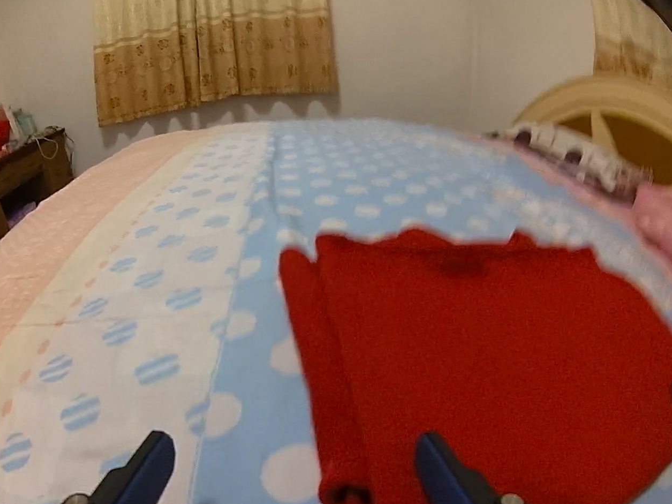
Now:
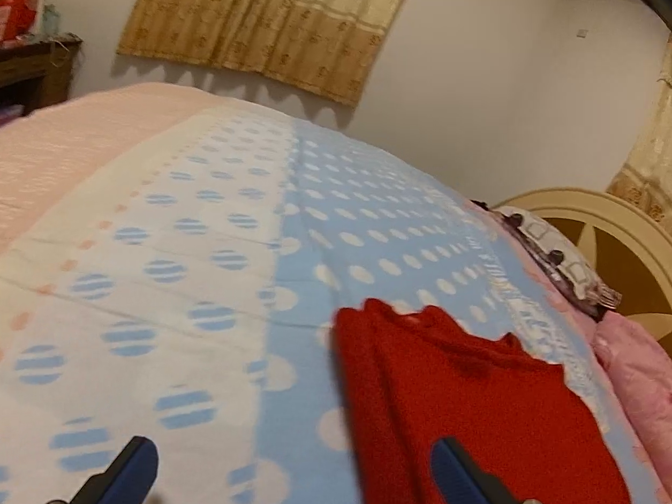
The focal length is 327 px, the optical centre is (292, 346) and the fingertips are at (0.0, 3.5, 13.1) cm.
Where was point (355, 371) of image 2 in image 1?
[300, 300]
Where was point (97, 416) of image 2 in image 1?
[93, 390]
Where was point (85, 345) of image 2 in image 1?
[87, 347]
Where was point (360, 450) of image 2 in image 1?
[308, 367]
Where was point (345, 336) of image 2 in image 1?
[288, 273]
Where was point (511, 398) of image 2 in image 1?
[523, 293]
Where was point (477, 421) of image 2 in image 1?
[474, 322]
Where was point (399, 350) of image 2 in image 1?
[357, 271]
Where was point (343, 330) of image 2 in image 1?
[287, 268]
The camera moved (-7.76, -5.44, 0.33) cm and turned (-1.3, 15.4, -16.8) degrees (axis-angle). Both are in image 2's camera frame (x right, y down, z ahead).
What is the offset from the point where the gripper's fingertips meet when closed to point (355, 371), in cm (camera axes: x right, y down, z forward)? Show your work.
Same point in image 1: (300, 300)
Lens distortion: small
Without the rotation = (300, 300) rotated by (1.3, -15.4, 16.8) degrees = (226, 283)
Shift in x = 226 − 355 = -129 px
Pixels from centre = 226 − 292 = -66 px
Depth = (focal length × move right − pixels from centre × move ahead) / shift = (327 × (-7.76) − (-66) × 0.33) / (-129) = (-2537.52 − (-21.78)) / (-129) = -2515.74 / (-129) = 19.5 cm
Right of the camera = (x − centre x) × depth / focal length = (355 − 292) × 19.5 / 327 = 3.8 cm
Down from the camera = (y − centre y) × depth / focal length = (371 − 346) × 19.5 / 327 = 1.5 cm
From the fingertips = (right, down, depth) − fingertips = (3.8, 1.5, 19.5) − (0.0, 3.5, 13.1) = (3.8, -2.0, 6.4) cm
Is that point where the fingertips would close? no
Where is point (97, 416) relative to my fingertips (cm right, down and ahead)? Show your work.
Same point in image 1: (93, 390)
Lens distortion: too large to triangulate
Depth ≈ 13.7 cm
Right of the camera ≈ -9.6 cm
Down from the camera ≈ 3.4 cm
From the fingertips = (right, down, depth) − fingertips = (-9.6, 3.4, 13.7) − (0.0, 3.5, 13.1) = (-9.6, -0.1, 0.6) cm
Is that point where the fingertips would close? no
